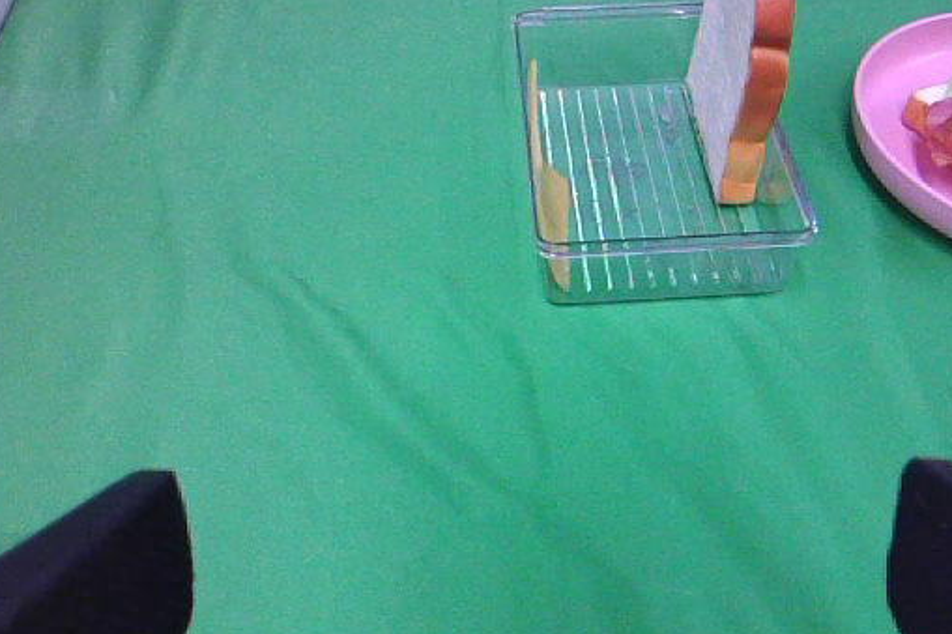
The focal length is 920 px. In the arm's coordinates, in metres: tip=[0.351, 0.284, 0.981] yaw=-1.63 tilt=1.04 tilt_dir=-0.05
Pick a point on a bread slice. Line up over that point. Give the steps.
Bread slice: pixel (749, 17)
Going straight down, the gripper lands: below the picture
Gap right in the picture ~ 0.100 m
Gap up in the picture ~ 0.318 m
Picture right, in the arm's axes = (cos(yaw), sin(yaw)) = (cos(-1.63), sin(-1.63)) = (-0.059, -0.998)
Picture up, in the arm's axes = (-sin(yaw), cos(yaw)) = (0.998, -0.059)
Move = gap right * picture right + gap up * picture up = 0.100 * (-0.059, -0.998) + 0.318 * (0.998, -0.059) = (0.311, -0.119) m
Target = tip + move = (0.351, 0.284) + (0.311, -0.119) = (0.662, 0.165) m
Distance to move = sqrt(0.311**2 + (-0.119)**2) = 0.333 m
Lined up to begin with (within 0.02 m)? 0.333 >= 0.02, so no
